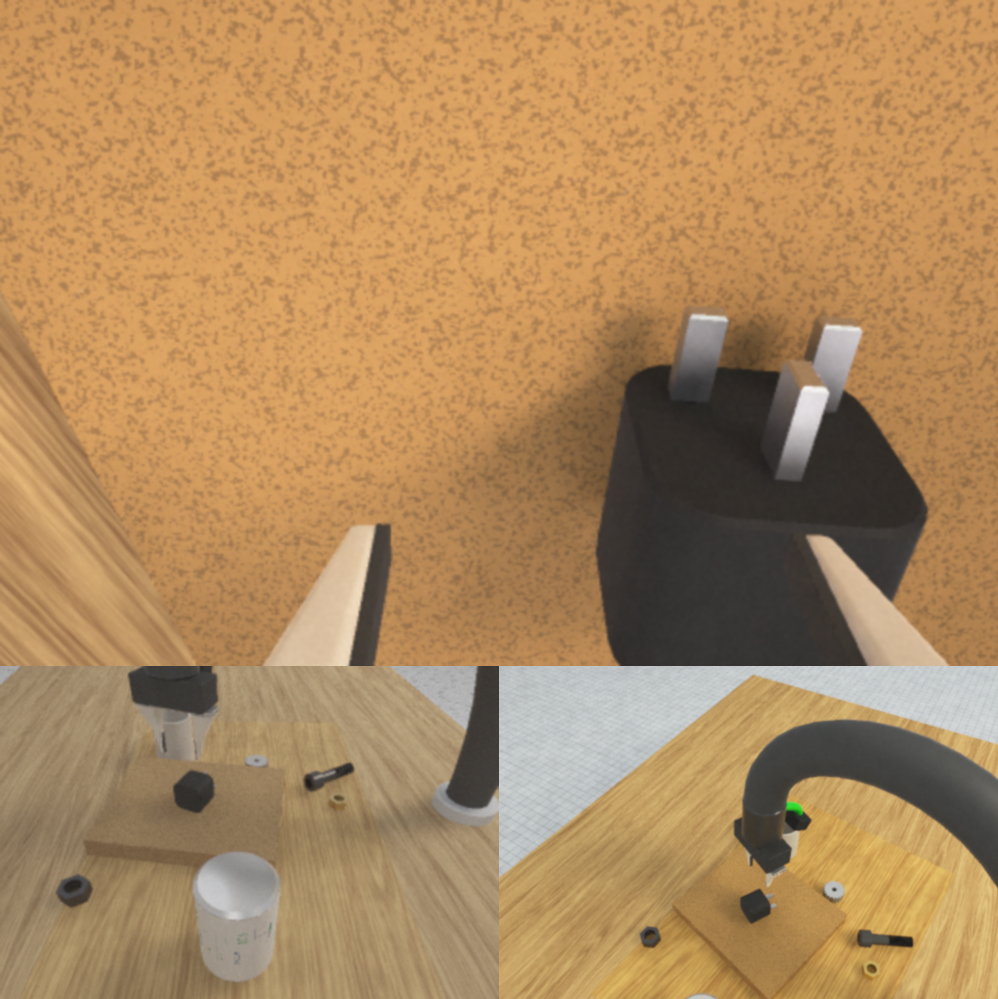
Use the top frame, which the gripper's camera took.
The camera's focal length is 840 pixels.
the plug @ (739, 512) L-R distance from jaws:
Right: 2.3cm
